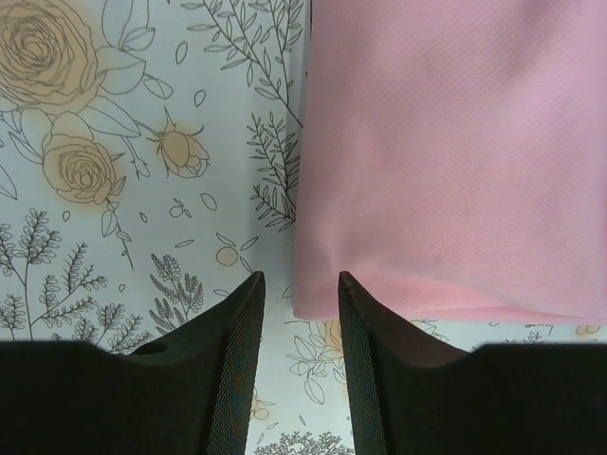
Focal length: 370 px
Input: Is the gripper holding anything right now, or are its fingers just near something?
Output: The gripper's fingers are open on either side of a corner of the pink cloth, and it doesn't appear to be gripping it.
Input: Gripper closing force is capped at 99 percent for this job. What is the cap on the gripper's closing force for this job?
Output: The gripper's closing force is capped at 99 percent.
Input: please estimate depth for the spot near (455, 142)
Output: Approximately 0.145 m.
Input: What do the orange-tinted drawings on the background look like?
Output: Outlined roses or similar flowers
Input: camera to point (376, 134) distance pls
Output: Approximately 0.143 m.
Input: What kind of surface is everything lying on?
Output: Everything is lying on a pale surface covered with a printed botanical design.
